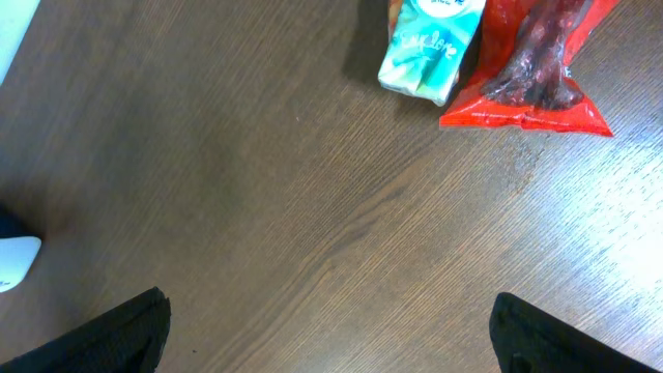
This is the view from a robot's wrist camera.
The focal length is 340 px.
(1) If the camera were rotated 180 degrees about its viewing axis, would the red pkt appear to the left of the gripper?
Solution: yes
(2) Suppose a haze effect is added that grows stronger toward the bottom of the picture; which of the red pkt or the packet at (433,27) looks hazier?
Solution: the red pkt
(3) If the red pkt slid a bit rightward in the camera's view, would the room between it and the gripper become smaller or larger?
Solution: larger
